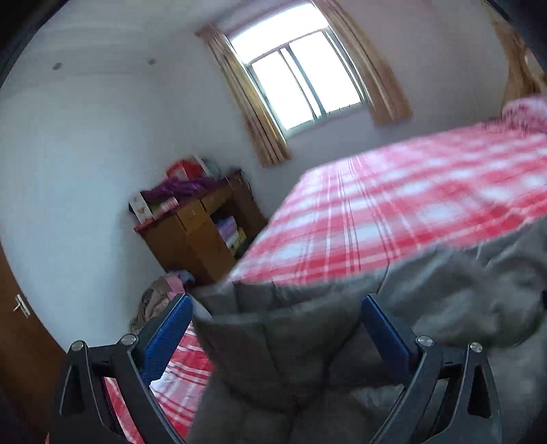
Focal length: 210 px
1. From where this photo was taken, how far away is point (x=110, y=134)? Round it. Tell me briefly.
About 1.4 metres.
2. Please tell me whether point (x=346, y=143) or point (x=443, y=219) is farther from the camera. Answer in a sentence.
Point (x=346, y=143) is deeper.
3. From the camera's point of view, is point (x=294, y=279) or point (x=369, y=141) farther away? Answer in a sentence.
Point (x=369, y=141) sits farther back.
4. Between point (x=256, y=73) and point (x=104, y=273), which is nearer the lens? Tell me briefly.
Point (x=104, y=273), I think.
